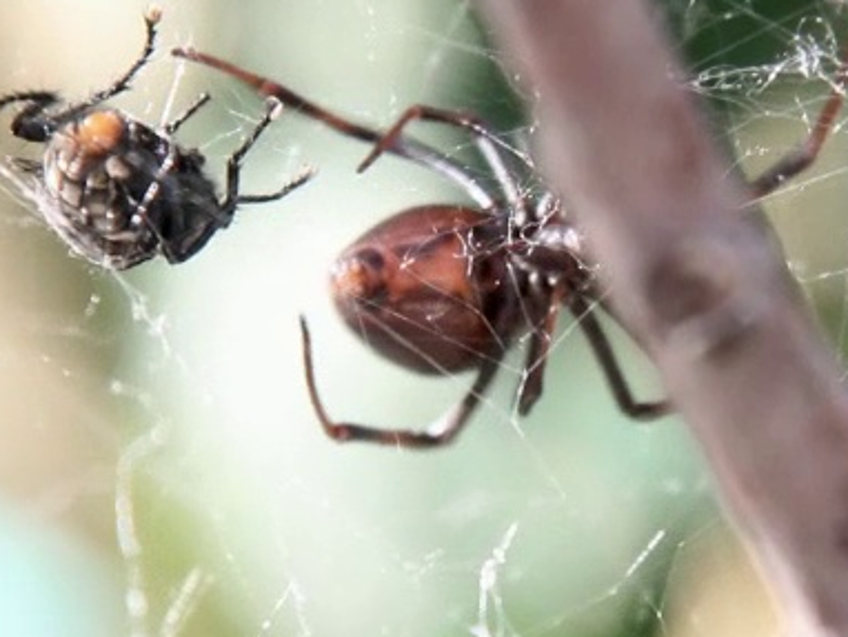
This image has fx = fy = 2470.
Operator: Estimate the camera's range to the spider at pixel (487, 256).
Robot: 9.4 centimeters
